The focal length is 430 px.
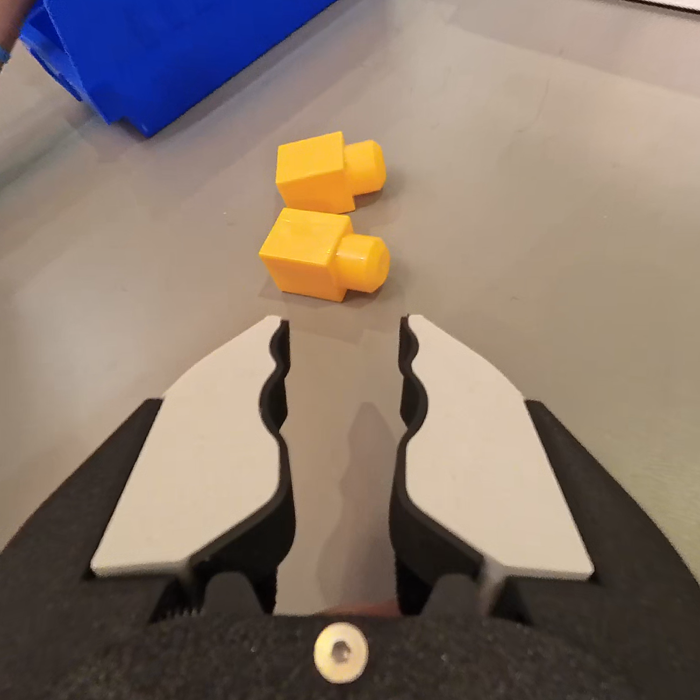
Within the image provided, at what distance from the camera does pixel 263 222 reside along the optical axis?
27.0 cm

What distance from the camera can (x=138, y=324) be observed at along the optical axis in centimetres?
25.4

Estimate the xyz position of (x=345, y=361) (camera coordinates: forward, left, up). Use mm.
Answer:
(210, 2, -5)

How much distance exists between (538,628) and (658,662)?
0.01m

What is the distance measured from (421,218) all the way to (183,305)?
14.5cm

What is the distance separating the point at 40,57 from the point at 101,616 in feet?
1.64

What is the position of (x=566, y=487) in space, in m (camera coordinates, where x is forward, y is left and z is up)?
(0.074, -0.037, -0.023)

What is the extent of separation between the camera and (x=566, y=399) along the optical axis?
178mm

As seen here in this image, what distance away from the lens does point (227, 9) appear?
12.97 inches

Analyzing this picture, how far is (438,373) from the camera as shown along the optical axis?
101 millimetres

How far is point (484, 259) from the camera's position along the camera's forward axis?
0.719 ft

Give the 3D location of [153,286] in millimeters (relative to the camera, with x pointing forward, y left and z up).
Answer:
(266, 121, 39)

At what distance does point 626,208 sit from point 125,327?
0.910 feet

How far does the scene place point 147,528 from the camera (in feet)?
0.22

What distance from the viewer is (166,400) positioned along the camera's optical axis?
92 mm

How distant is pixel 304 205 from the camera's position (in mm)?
249
